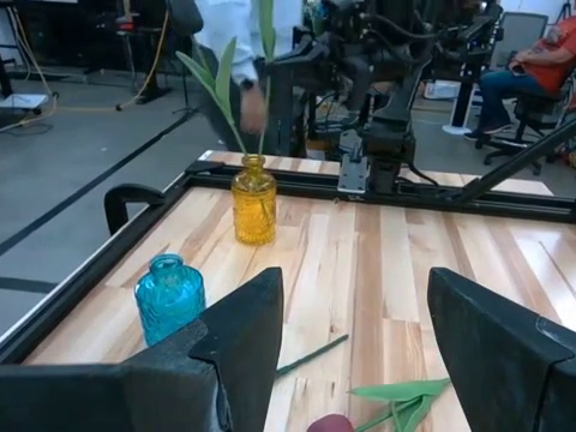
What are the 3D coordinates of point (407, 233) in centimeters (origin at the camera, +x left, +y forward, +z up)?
(-19.7, 62.6, -2.9)

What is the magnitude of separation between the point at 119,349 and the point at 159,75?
5.058 metres

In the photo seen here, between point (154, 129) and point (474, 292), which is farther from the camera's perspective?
point (154, 129)

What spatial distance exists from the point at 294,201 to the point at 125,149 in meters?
3.007

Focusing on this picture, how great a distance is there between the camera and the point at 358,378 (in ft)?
1.255

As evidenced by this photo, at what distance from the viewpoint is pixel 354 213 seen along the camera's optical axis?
68.1 cm

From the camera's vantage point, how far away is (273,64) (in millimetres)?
486

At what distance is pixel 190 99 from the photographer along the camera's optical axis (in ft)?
15.594

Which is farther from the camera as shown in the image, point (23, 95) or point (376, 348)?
point (23, 95)

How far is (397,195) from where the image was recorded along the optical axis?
709mm

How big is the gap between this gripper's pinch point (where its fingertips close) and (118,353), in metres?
0.382

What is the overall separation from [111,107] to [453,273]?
487.5cm

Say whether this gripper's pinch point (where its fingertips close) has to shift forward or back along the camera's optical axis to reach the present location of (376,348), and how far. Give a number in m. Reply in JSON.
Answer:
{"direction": "forward", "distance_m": 0.308}

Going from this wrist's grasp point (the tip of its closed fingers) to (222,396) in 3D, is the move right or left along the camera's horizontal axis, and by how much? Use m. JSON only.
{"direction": "left", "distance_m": 0.030}

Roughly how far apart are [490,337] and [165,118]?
14.404 ft

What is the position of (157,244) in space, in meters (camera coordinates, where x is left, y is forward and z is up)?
(0.191, 0.592, -0.042)

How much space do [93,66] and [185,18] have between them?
5.443 m

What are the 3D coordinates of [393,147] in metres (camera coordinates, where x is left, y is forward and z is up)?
(-0.179, 0.650, 0.117)

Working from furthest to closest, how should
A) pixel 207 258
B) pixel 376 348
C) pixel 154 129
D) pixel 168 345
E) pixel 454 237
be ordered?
pixel 154 129, pixel 454 237, pixel 207 258, pixel 376 348, pixel 168 345

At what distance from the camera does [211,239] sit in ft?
1.989

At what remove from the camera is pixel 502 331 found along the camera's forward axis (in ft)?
0.219

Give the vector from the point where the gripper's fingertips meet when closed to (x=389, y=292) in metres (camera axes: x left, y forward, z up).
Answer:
(-0.114, 0.391, -0.080)

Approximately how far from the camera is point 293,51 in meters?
0.504

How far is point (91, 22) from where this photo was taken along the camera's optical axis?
4.804 metres

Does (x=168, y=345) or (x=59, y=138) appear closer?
(x=168, y=345)

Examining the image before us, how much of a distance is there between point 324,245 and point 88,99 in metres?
4.830

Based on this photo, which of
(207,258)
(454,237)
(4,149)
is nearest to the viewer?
(207,258)
